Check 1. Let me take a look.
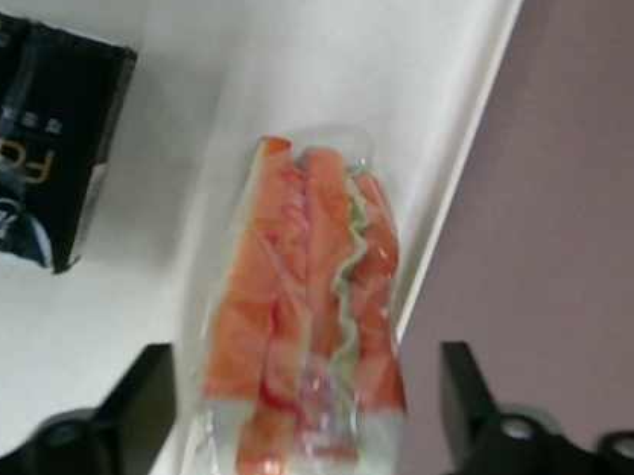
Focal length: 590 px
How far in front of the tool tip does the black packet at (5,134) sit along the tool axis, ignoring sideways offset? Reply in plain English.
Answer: Still 2.2 cm.
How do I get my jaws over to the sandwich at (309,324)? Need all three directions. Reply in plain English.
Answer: 0.1 cm to the left, 0.8 cm up and 0.4 cm forward in the hand's frame.
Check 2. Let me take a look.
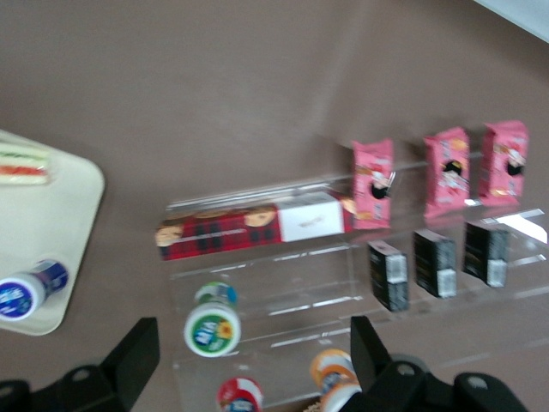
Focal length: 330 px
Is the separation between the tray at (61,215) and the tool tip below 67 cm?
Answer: yes
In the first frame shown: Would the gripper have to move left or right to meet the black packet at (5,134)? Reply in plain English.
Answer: Pretty sure it's left.
